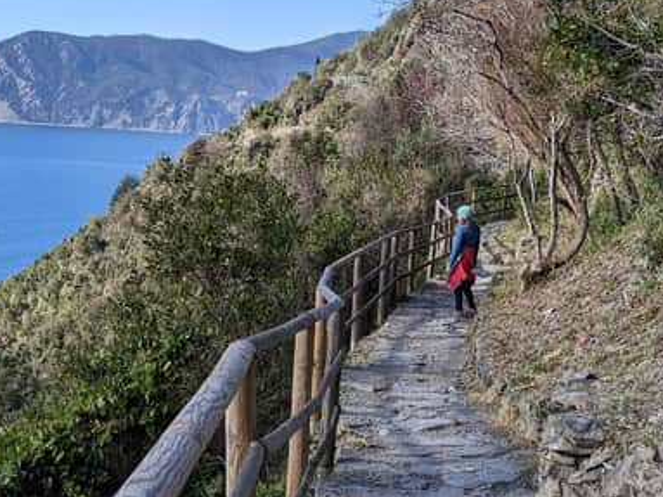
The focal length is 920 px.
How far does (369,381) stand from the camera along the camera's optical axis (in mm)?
9345

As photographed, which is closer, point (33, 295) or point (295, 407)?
point (295, 407)

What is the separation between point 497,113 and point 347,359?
5.55 metres

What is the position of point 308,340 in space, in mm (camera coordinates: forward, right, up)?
(5075, -111, -499)

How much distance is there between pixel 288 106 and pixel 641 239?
35.8 meters

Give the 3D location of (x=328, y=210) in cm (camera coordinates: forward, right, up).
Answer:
(2103, -4, 87)

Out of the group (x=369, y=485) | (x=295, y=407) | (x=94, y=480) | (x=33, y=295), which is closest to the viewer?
(x=295, y=407)

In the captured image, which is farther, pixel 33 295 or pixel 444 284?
pixel 33 295

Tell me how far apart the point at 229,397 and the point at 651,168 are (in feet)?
28.3

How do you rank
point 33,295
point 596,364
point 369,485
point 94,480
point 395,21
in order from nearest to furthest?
1. point 369,485
2. point 596,364
3. point 94,480
4. point 33,295
5. point 395,21

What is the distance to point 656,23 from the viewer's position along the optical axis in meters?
7.18

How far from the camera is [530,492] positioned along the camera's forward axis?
6.25 metres

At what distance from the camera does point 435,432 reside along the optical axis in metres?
7.53

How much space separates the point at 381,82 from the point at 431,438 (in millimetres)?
26367

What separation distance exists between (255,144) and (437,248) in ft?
62.2

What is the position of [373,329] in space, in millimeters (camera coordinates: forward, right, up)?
(12812, 598, -1128)

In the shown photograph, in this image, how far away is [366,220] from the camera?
22541 mm

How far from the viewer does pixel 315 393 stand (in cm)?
517

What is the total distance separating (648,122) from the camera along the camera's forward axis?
897cm

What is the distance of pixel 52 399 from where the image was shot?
11.6m

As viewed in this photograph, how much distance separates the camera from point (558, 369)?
8.20 meters

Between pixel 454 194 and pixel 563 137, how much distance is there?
8.68 meters

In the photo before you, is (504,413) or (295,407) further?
(504,413)
